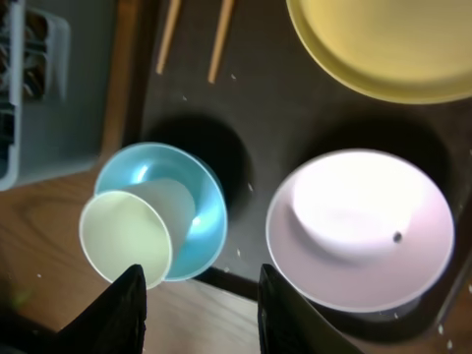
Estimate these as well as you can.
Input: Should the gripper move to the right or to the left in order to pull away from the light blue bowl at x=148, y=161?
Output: Right.
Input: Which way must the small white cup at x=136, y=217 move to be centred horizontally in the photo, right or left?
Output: Right.
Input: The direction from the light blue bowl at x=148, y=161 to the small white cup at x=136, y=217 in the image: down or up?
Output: Down.
